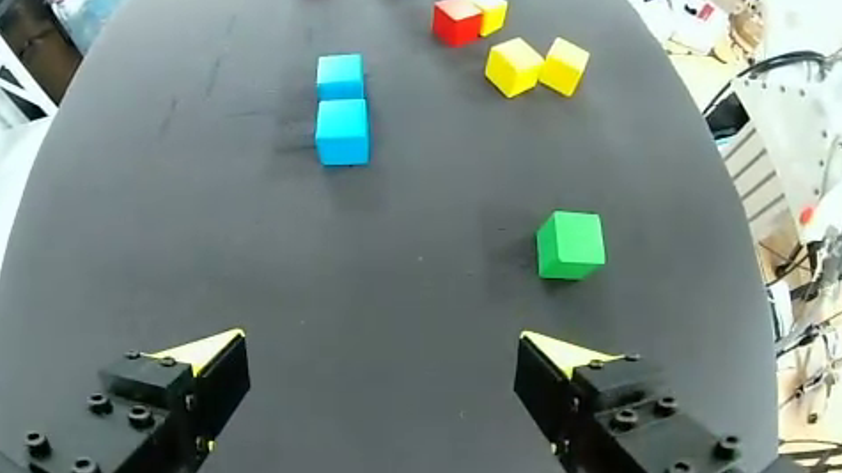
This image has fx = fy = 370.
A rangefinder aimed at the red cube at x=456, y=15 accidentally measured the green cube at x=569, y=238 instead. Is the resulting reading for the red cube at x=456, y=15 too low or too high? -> too low
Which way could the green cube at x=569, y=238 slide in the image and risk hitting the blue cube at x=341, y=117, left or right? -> left
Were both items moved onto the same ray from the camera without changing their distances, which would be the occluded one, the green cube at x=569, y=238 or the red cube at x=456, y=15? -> the red cube
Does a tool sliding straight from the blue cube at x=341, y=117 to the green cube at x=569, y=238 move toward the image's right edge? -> yes
